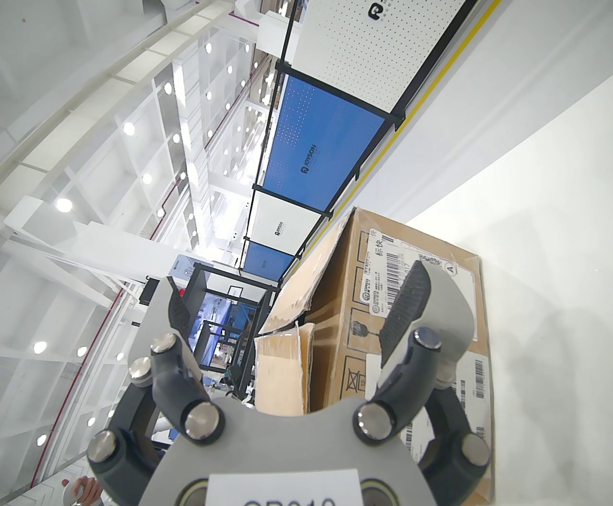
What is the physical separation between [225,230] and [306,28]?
5.582 m

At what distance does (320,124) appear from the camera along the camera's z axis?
2160mm

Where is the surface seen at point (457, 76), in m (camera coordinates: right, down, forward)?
(1.067, -1.194, 1.321)

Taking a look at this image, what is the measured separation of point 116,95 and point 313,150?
12.023 ft

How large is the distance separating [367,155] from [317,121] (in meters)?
0.637

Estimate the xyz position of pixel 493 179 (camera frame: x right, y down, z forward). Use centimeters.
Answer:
(23.9, -9.8, 25.2)

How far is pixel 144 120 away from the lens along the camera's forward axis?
4.788 metres

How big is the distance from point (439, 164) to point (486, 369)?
4.837 feet

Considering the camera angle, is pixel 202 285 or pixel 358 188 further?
pixel 358 188

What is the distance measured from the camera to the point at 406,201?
154.8cm

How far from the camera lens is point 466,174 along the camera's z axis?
3.549ft

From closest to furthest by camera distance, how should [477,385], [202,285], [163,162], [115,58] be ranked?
[477,385], [202,285], [115,58], [163,162]

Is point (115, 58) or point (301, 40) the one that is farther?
point (115, 58)

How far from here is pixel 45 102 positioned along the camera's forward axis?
3129mm

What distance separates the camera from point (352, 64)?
1680 mm

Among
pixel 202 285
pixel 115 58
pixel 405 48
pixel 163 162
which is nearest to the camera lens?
pixel 202 285

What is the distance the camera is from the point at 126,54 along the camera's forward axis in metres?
3.880

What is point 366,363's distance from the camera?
0.571ft

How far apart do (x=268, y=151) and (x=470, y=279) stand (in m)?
2.678

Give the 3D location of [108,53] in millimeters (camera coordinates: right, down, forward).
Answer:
(-3202, -3722, 3674)

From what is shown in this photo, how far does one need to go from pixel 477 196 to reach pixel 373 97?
2117 millimetres

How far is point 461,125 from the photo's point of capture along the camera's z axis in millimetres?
1200

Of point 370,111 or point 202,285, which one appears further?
point 370,111
